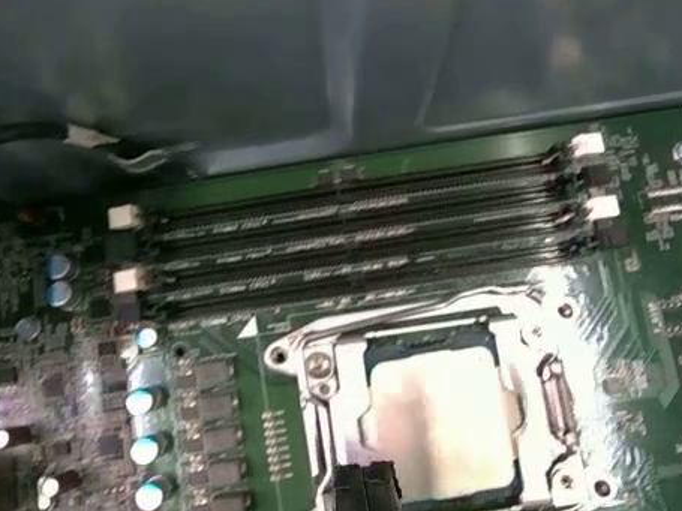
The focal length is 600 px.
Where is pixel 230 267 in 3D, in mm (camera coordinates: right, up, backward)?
(-37, -4, -195)

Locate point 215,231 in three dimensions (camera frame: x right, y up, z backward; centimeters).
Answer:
(-4.2, 0.8, -19.8)

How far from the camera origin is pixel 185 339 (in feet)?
0.640

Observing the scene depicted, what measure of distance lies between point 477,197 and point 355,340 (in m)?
0.063

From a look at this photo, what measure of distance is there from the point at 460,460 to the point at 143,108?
0.137m

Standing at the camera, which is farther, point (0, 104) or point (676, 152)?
point (676, 152)

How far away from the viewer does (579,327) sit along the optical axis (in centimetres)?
19.5

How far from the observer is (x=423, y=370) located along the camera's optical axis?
0.610ft

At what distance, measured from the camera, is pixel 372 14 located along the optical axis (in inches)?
4.92

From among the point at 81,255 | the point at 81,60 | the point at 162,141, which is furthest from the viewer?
the point at 81,255

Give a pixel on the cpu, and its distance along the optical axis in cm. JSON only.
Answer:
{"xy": [442, 418], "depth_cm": 18.3}

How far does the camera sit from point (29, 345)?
0.195m

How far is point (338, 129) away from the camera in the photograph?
18.6 cm

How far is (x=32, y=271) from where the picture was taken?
0.653 feet

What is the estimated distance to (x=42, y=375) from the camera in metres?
0.193

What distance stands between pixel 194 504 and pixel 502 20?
16.4 cm

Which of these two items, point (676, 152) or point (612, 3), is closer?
point (612, 3)

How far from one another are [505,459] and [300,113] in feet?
0.397
